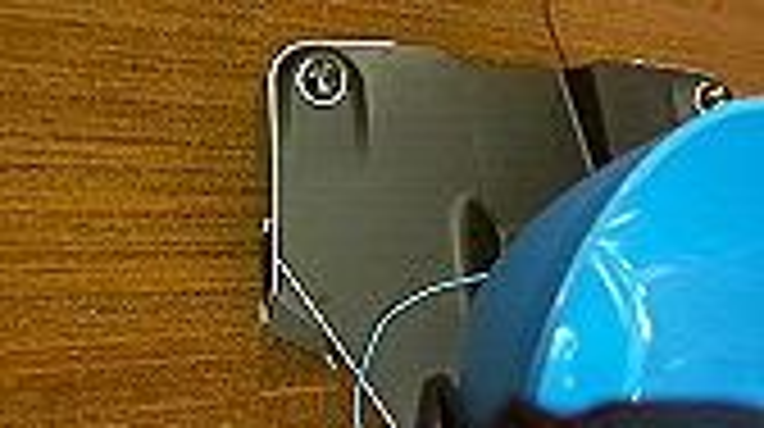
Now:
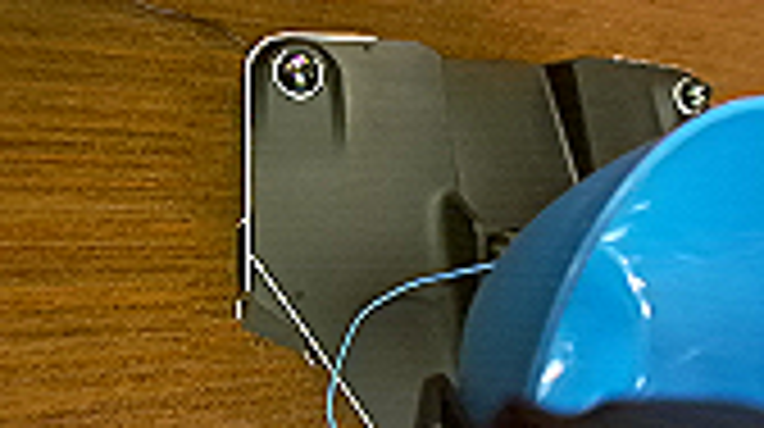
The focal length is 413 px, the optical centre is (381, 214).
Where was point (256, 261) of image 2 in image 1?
[284, 266]
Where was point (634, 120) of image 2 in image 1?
[653, 124]
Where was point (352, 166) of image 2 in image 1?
[375, 172]
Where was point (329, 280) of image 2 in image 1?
[354, 284]
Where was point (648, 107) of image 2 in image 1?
[667, 111]
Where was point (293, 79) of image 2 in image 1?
[316, 88]
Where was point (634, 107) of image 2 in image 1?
[653, 110]
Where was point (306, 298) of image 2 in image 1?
[333, 302]
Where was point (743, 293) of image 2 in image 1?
out of view
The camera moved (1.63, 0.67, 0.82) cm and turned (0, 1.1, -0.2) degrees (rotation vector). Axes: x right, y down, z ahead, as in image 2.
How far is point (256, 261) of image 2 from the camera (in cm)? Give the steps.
Match in image 1: (284, 266)
Lens distortion: small
With the camera's turn undone = (284, 266) rotated by (0, -1.1, 0.2) degrees = (275, 266)
Disparity in x = 275 - 256 = 19 px
Pixels from centre = 275 - 381 = -106 px
Depth = (focal length * move right - pixels from centre * move ahead) / disparity = (413 * 1.63 - (-106) * 0.82) / 19 = (673.19 - (-86.92)) / 19 = 760.11 / 19 = 40.0 cm
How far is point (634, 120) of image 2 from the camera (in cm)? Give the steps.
Match in image 1: (653, 124)
Lens distortion: small
With the camera's turn undone = (653, 124) rotated by (0, -1.1, 0.2) degrees = (642, 126)
Disparity in x = 642 - 634 = 8 px, too small to triangulate
Estimated depth ≈ 56.9 cm
